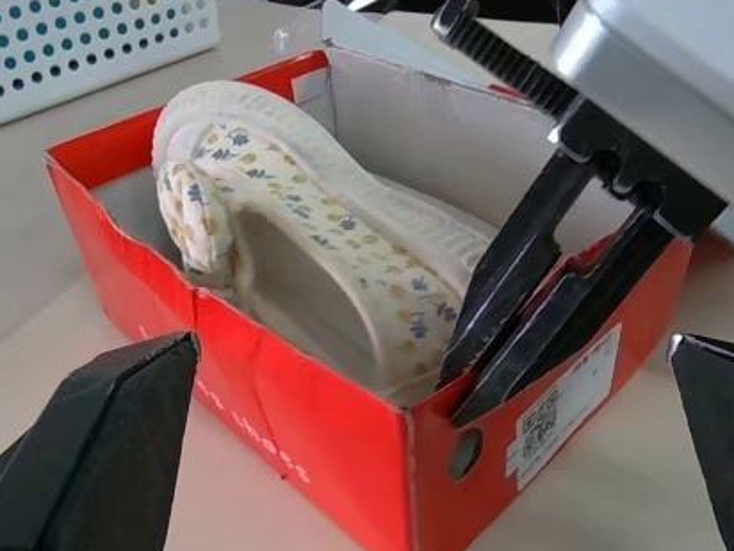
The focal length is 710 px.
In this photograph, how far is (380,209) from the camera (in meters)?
0.256

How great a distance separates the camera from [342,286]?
230 mm

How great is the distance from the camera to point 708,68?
0.090 meters

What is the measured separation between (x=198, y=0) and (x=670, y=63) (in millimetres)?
554

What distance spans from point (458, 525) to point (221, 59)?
506 mm

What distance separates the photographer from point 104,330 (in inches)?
12.47

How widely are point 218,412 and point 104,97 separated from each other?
37.8 cm

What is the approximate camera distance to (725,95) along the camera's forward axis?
0.298 ft

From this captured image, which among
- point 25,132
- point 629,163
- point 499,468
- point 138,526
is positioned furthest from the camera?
point 25,132

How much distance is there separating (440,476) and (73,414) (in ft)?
0.398

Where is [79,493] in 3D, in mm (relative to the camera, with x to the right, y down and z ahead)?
(-26, 20, 63)

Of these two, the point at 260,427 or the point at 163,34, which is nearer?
the point at 260,427

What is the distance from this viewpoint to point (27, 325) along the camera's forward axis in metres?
0.320

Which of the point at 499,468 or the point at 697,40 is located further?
the point at 499,468

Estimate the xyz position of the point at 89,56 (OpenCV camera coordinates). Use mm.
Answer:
(-208, -164, 539)

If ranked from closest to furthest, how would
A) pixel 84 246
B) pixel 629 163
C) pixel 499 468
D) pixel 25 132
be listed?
1. pixel 629 163
2. pixel 499 468
3. pixel 84 246
4. pixel 25 132

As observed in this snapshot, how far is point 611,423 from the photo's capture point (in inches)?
9.63

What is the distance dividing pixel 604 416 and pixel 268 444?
12.0 centimetres

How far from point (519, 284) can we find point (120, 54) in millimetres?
480

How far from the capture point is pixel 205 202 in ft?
0.810

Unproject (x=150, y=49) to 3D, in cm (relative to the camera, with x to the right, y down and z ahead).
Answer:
(-17.2, -17.9, 57.1)

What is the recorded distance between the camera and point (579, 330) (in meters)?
0.160

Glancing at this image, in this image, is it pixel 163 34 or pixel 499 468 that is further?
pixel 163 34
